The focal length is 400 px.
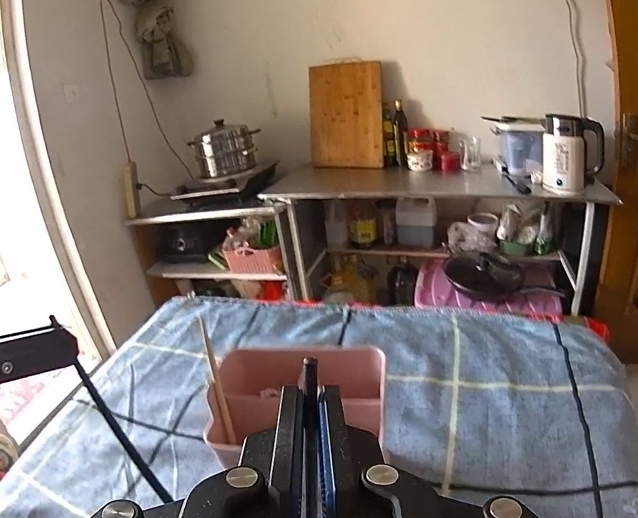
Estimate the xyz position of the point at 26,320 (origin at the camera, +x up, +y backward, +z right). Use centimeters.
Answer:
(-40.8, -239.3, -221.3)

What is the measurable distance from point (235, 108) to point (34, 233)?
1040 mm

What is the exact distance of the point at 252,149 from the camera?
1534mm

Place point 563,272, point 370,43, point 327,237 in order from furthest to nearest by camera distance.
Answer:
point 327,237
point 370,43
point 563,272

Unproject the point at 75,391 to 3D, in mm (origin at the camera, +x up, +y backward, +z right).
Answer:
(-531, -1365, -1020)

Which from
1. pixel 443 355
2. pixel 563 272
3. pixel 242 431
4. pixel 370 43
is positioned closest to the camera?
pixel 242 431

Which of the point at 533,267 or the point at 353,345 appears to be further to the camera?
the point at 533,267

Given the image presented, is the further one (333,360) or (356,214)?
(356,214)

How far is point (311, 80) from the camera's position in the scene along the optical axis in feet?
5.079

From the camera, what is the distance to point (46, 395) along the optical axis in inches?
54.98

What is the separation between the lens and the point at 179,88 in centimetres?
173.9

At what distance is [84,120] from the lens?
129.5 cm

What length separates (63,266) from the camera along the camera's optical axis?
1346 millimetres

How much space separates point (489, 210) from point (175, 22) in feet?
5.505

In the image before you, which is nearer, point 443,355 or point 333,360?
point 333,360

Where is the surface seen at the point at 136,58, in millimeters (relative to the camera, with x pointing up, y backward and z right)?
(927, -1493, -803)

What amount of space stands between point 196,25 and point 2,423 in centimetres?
186.2

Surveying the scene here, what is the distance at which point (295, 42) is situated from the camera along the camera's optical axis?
4.992 ft

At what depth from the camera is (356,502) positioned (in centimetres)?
7.0

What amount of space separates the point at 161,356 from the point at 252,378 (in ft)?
1.015

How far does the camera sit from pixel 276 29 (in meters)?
1.512

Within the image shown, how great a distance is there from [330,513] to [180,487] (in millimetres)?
381

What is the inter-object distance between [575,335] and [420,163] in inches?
41.47
